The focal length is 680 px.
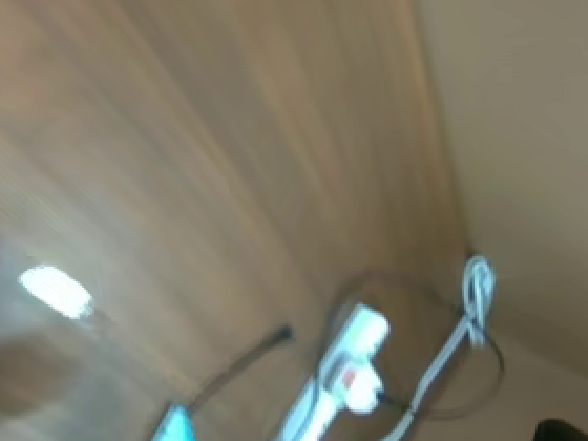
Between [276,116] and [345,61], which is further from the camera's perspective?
[345,61]

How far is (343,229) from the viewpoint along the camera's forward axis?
0.672m

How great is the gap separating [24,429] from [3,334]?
81 millimetres

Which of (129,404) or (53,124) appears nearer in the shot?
(53,124)

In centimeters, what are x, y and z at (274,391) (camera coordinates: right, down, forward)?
(-2.2, 17.1, 68.6)

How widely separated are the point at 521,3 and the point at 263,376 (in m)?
0.397

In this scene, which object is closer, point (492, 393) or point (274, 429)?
point (274, 429)

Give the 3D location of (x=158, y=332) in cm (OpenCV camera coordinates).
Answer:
(-10.3, 8.5, 51.0)

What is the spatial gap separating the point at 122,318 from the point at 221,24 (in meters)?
0.213

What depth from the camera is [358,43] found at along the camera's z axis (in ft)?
1.877

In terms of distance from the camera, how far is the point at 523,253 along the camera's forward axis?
0.883 metres

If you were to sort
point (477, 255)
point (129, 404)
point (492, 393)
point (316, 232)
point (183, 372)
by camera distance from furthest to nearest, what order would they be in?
point (492, 393) > point (477, 255) > point (316, 232) > point (183, 372) > point (129, 404)

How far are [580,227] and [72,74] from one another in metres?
0.582

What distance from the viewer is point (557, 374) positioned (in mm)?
1084

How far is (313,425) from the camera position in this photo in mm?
734

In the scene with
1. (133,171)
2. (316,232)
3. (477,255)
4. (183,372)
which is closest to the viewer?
(133,171)

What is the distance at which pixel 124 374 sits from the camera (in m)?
0.498

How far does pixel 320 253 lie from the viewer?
2.144ft

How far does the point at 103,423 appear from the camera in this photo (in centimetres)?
49.9

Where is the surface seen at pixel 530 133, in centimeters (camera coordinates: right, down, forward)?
(22.3, -8.3, 67.0)

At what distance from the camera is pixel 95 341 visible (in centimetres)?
46.0

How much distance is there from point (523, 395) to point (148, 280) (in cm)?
78.9

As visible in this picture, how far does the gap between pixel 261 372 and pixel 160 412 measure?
128mm
